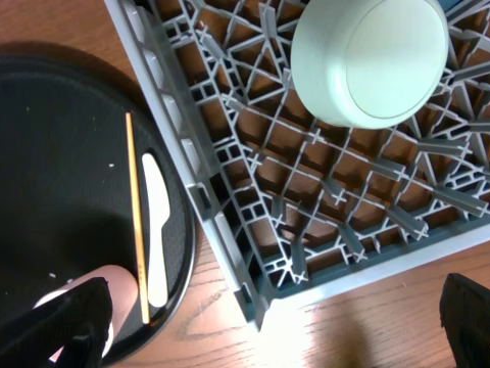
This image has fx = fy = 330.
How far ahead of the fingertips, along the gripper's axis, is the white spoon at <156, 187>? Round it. 25 cm
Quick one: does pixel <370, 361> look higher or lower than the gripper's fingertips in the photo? lower
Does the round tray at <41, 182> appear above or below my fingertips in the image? above
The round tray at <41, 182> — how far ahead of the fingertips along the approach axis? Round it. 26 cm
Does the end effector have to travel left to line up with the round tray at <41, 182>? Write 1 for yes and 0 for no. 1
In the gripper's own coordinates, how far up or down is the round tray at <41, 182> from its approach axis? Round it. 8 cm down
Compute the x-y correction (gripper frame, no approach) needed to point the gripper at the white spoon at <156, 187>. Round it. 13 cm to the left and 8 cm down
